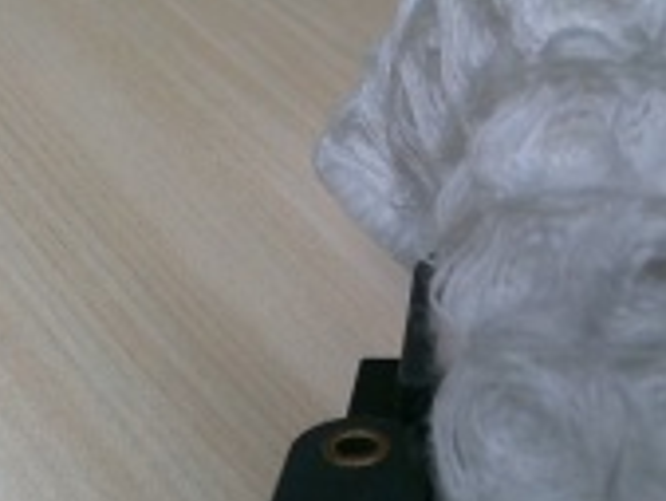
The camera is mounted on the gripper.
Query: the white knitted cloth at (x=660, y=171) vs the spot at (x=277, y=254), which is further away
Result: spot at (x=277, y=254)
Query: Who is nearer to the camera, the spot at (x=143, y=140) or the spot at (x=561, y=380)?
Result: spot at (x=561, y=380)
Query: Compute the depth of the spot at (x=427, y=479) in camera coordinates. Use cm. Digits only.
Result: 7.2
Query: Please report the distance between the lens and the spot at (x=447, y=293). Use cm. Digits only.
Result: 7.6
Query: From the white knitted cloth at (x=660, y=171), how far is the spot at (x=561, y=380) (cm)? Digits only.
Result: 1.8
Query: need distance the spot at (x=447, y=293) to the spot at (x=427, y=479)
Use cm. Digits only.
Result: 1.6
